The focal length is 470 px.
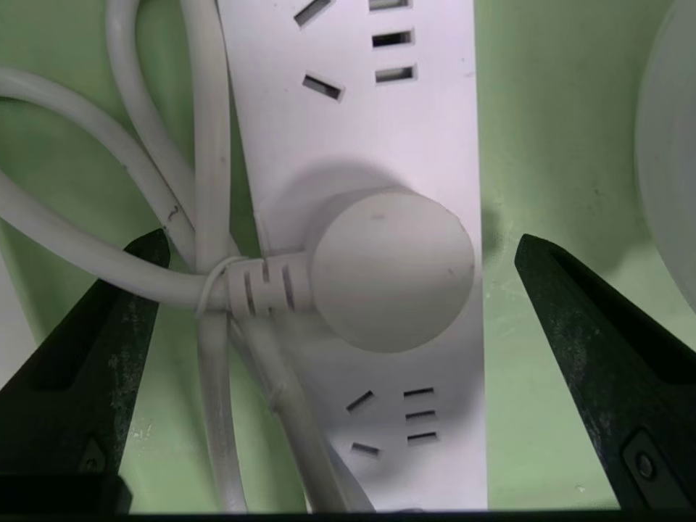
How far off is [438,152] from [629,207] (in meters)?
0.079

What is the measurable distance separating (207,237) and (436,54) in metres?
0.057

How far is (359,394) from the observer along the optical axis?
0.363ft

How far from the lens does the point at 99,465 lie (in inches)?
2.86

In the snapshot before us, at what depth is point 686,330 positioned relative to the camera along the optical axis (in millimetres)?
160

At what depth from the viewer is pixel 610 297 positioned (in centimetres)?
9.8

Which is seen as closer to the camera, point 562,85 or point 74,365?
point 74,365

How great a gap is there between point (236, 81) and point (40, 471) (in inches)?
2.82

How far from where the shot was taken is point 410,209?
8.6 cm

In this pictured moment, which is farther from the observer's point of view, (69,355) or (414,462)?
(414,462)

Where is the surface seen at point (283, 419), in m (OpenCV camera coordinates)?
(-0.013, 0.032, 0.093)

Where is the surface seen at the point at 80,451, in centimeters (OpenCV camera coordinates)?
(-4.0, 2.9, 6.7)

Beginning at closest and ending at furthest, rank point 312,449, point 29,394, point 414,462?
point 29,394, point 312,449, point 414,462

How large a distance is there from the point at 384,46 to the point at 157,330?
0.096 metres

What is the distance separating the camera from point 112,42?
0.107 meters

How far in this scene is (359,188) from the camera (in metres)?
0.095

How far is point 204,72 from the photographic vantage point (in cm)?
8.4

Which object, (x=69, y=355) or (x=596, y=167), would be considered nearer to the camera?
(x=69, y=355)

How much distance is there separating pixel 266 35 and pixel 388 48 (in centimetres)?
2.3

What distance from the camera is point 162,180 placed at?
117mm

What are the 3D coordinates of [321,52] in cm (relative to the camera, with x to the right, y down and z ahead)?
(-0.5, -4.0, 8.9)

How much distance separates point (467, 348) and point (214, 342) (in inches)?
2.28

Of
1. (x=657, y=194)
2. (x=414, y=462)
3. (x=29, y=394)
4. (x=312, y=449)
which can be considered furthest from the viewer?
(x=657, y=194)
